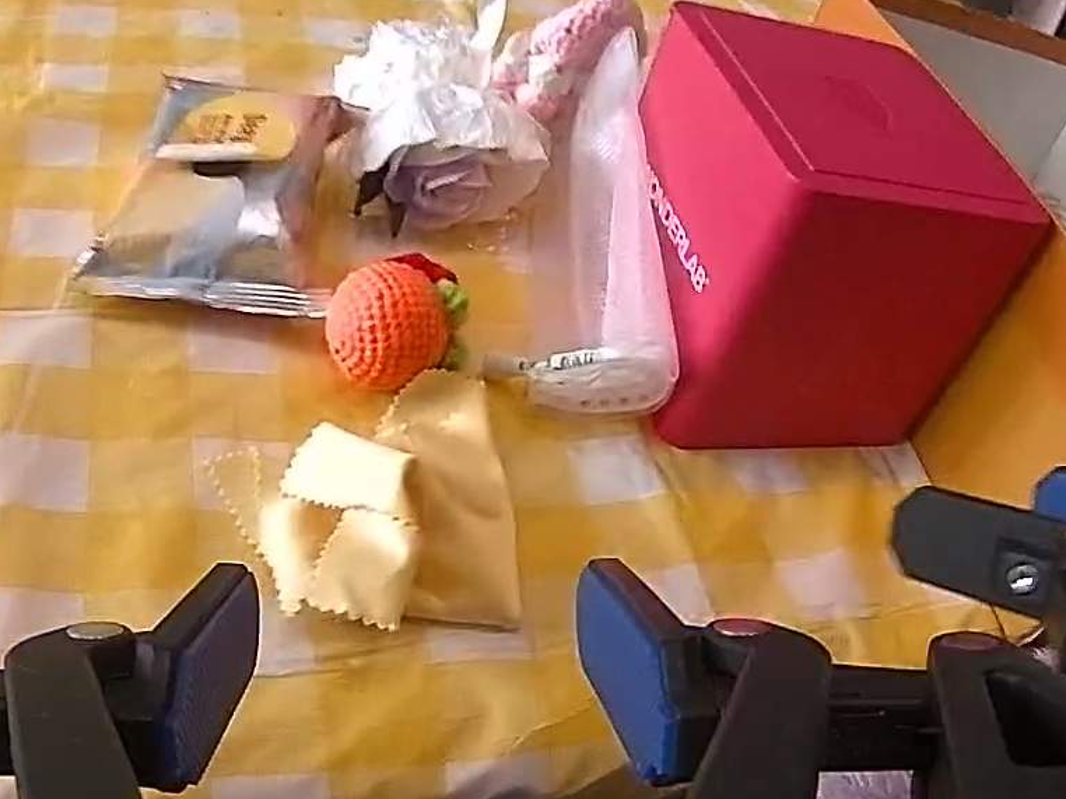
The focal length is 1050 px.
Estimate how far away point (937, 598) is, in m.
0.33
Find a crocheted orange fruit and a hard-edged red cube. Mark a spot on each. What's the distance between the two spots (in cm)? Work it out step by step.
Crocheted orange fruit: at (392, 325), depth ~ 32.3 cm
Hard-edged red cube: at (816, 272), depth ~ 30.3 cm
Gap across the image ~ 13.1 cm
Depth gap = 32.3 - 30.3 = 2.0 cm
Total distance = sqrt(gap across the image**2 + depth gap**2) = sqrt(13.1**2 + 2.0**2) = 13.3 cm
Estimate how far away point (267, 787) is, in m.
0.24
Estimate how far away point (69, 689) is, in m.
0.09
